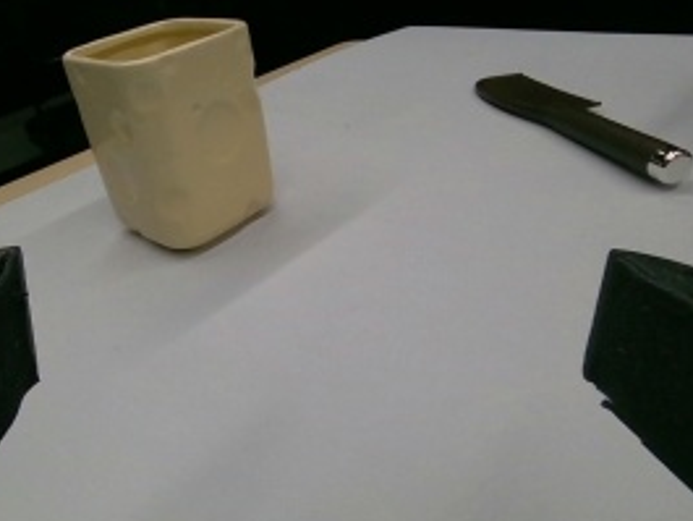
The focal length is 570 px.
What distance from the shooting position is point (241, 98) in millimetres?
300

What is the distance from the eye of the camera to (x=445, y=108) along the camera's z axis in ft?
1.582

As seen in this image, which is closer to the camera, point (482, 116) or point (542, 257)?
point (542, 257)

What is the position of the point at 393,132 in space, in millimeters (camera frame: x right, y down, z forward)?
(35, -99, 448)

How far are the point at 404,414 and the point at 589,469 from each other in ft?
0.201

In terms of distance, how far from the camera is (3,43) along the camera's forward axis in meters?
1.462

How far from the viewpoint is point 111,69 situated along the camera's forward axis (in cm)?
26.0

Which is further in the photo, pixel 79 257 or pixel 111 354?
pixel 79 257

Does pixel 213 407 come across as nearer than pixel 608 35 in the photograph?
Yes

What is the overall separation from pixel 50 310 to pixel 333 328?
15.2 centimetres

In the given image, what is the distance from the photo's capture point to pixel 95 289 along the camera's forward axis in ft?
0.976

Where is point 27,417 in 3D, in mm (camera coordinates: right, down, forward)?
(-133, 66, 221)

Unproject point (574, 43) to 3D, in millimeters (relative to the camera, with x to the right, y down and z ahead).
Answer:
(225, -218, 607)

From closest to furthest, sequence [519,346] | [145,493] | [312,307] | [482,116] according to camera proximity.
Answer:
[145,493] < [519,346] < [312,307] < [482,116]

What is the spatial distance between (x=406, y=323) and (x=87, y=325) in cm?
15.6

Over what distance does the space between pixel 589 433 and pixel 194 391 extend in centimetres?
14.7

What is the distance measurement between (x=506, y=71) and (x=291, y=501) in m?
0.471

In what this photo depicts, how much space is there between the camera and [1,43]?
4.780 ft

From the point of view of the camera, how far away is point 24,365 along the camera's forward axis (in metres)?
0.082

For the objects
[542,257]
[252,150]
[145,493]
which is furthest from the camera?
[252,150]

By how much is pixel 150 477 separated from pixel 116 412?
39mm

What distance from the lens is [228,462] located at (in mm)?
200

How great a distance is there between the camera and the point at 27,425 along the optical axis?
217 mm
